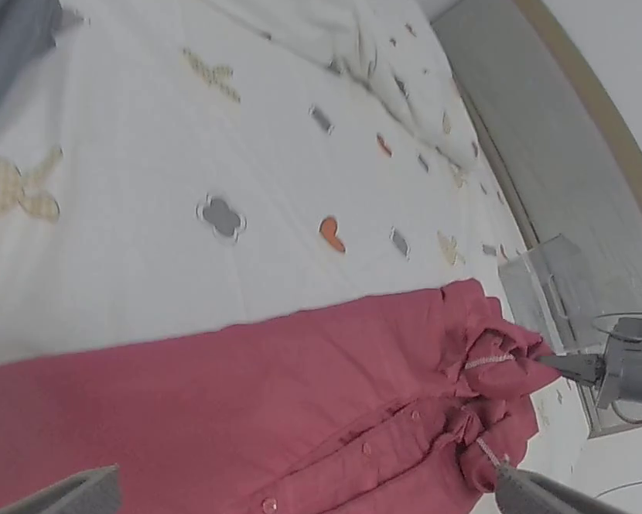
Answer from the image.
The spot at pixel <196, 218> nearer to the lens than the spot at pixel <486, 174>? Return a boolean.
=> True
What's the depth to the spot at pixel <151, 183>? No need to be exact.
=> 29 cm.
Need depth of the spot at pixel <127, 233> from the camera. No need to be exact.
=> 26 cm.
